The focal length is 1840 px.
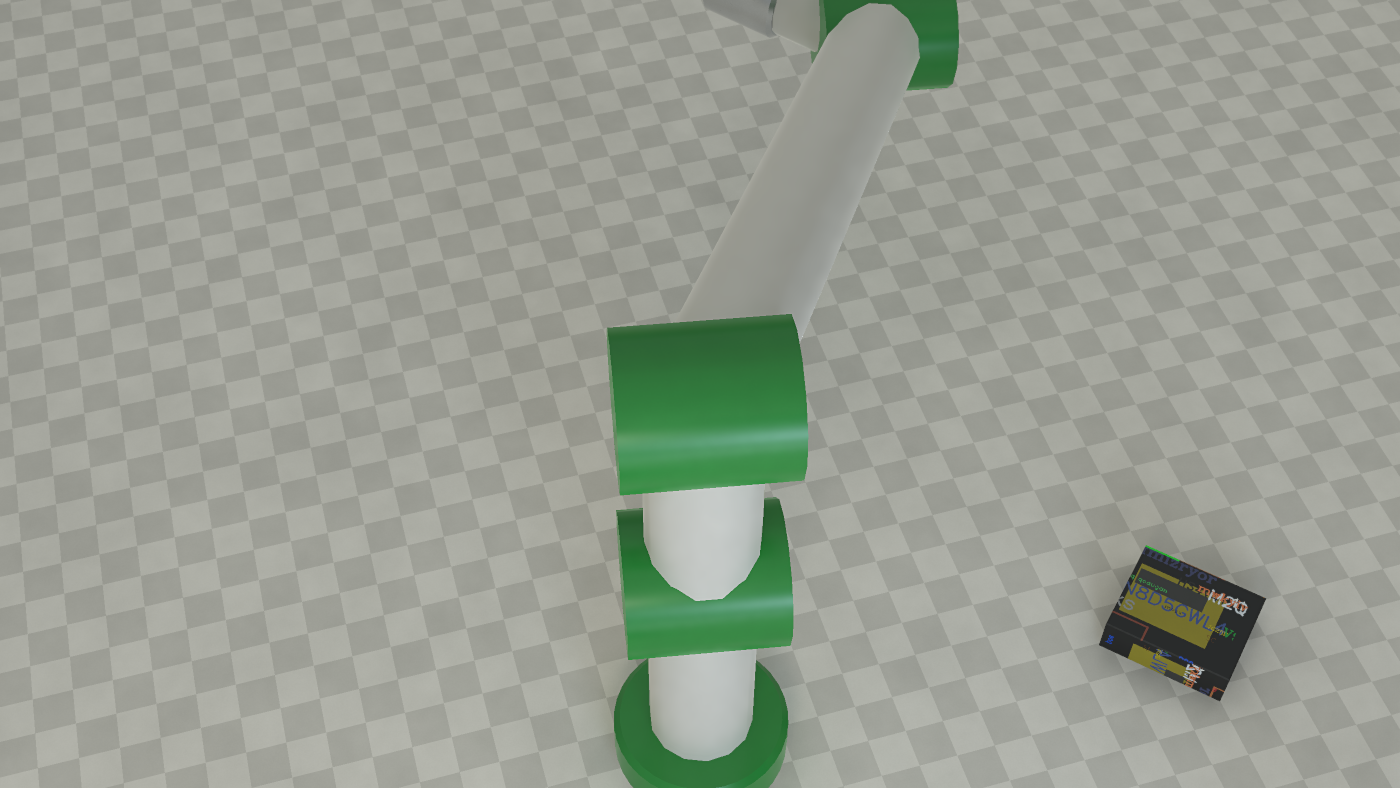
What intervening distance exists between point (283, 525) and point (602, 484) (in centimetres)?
22.4

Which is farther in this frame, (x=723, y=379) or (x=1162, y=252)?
(x=1162, y=252)

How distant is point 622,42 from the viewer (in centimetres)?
160.0

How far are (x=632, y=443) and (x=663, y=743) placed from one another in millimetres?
331

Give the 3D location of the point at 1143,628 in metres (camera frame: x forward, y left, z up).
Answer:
(1.201, -0.290, -0.153)

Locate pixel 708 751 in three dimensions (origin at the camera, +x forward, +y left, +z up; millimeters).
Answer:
(1123, -5, -219)

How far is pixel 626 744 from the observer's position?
3.737 ft

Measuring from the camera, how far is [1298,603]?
1.247 metres

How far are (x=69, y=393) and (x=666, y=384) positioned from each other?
663 mm

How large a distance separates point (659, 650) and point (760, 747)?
0.541 feet

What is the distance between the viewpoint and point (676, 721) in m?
1.102

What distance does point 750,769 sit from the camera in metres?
1.129

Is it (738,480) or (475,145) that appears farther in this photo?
(475,145)

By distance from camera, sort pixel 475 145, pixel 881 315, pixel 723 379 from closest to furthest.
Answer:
pixel 723 379 < pixel 881 315 < pixel 475 145

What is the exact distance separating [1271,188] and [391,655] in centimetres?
80.0

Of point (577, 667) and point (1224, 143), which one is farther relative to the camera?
point (1224, 143)

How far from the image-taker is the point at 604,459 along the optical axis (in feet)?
4.328

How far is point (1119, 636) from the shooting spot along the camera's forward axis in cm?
120.6

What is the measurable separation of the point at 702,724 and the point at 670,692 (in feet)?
0.112

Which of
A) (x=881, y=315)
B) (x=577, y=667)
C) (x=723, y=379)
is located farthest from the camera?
(x=881, y=315)

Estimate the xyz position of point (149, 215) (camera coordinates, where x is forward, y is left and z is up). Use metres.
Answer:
(1.467, 0.440, 0.143)

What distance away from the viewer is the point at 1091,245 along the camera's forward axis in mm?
1453

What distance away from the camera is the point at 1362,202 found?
1484mm
